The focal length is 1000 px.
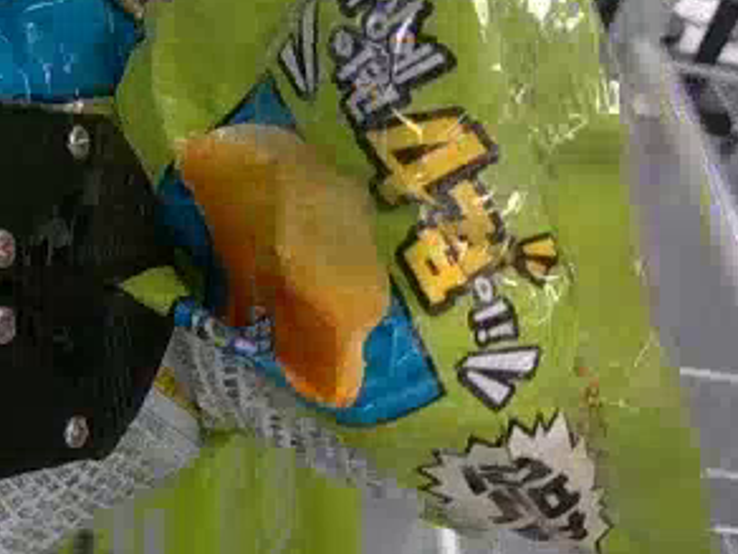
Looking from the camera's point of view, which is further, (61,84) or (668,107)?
(668,107)

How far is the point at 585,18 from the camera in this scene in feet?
0.495

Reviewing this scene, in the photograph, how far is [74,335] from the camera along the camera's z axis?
0.510 feet

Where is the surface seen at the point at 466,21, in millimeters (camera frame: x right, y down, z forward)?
(15, -38, 146)

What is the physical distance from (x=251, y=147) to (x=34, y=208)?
34 mm

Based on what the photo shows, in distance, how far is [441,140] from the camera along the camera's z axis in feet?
0.494

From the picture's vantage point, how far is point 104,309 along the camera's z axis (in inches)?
6.36

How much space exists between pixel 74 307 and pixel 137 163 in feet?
0.089

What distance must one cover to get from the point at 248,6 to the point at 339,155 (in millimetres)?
29

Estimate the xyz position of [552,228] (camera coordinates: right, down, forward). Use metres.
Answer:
(0.029, -0.008, 0.153)

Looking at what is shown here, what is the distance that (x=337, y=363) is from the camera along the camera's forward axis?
15.6 centimetres

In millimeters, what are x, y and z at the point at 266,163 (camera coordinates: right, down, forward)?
(-16, -18, 161)

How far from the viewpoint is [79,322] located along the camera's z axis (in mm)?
157

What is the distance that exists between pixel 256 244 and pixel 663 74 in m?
0.217

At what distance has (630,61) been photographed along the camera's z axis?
0.354 m

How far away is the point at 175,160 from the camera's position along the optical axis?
0.550ft

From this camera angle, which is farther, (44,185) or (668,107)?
(668,107)

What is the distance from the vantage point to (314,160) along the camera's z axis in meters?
0.160

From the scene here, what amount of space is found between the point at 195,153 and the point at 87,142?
17 millimetres
